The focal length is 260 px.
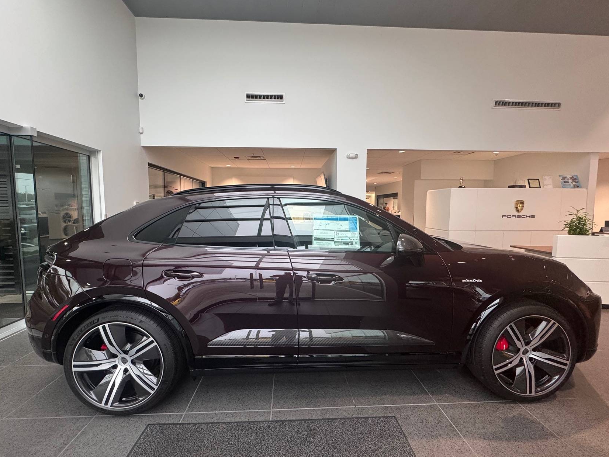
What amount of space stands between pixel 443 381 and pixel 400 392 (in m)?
0.39

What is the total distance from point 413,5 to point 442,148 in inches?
105

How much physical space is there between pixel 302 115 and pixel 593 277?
5.17 m

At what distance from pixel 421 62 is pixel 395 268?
553 centimetres

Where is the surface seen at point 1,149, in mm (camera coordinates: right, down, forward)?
(-3290, -860, 2775)

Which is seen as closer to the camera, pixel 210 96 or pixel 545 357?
pixel 545 357

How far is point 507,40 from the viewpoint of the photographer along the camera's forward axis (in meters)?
5.47

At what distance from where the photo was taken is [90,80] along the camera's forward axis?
3.85 metres

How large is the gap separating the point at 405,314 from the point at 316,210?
884 millimetres

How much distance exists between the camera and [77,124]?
11.8 feet

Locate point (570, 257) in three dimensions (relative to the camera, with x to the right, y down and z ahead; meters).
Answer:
(3.50, 0.38, 3.51)

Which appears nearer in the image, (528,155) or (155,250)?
(155,250)

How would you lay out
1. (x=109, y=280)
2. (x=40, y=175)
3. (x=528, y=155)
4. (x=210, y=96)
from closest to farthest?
1. (x=109, y=280)
2. (x=40, y=175)
3. (x=210, y=96)
4. (x=528, y=155)

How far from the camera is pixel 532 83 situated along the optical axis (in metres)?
5.56

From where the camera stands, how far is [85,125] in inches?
148

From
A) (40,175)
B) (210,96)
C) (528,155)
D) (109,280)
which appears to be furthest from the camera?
(528,155)

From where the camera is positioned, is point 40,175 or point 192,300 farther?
point 40,175

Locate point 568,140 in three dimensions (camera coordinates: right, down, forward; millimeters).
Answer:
(5618, -1882, 5674)

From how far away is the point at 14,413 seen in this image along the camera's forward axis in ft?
5.51

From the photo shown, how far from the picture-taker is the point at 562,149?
5697mm

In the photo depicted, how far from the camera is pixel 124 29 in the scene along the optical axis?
15.2 feet

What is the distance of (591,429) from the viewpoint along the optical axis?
1.59 meters

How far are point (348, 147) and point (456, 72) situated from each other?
2.71 m
